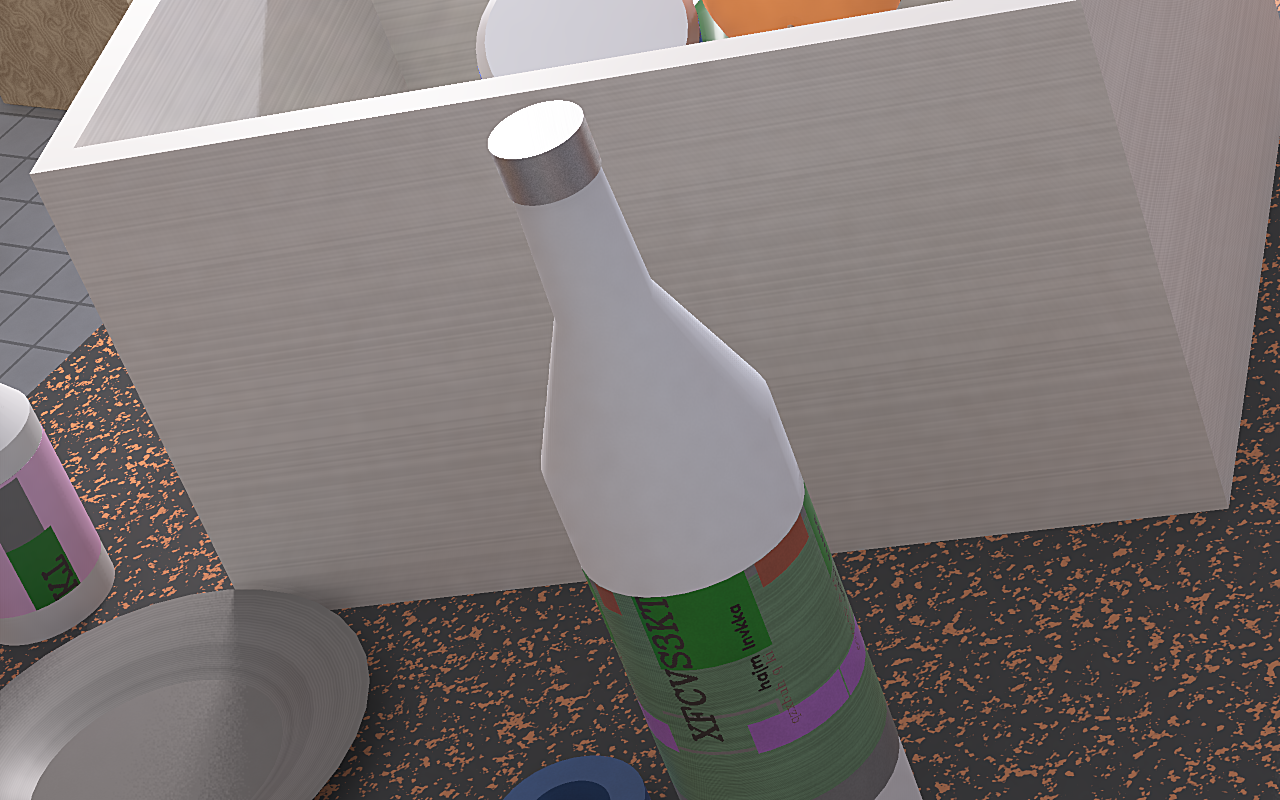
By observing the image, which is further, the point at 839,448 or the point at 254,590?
the point at 254,590

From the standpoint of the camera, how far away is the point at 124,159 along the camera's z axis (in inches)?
52.06

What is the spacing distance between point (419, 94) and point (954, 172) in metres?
0.19

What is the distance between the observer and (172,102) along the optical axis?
141.9cm

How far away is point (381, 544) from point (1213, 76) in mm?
369

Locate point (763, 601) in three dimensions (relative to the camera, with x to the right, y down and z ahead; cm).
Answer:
(3.9, 6.3, 113.0)

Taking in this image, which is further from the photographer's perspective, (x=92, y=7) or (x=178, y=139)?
(x=92, y=7)

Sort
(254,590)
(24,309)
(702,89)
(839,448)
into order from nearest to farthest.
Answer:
(702,89) → (839,448) → (254,590) → (24,309)

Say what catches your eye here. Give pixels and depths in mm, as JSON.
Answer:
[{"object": "bottle", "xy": [689, 509], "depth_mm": 1105}]

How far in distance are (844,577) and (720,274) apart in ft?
0.44

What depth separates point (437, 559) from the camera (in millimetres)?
1413

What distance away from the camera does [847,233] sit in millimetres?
1273

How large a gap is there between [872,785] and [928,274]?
0.642 feet

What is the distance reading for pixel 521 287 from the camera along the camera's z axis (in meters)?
1.32

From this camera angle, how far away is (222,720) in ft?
4.59

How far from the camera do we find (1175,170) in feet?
4.26

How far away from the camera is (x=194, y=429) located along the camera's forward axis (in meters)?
1.40

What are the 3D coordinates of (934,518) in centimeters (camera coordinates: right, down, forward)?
(11.0, 4.4, 134.6)
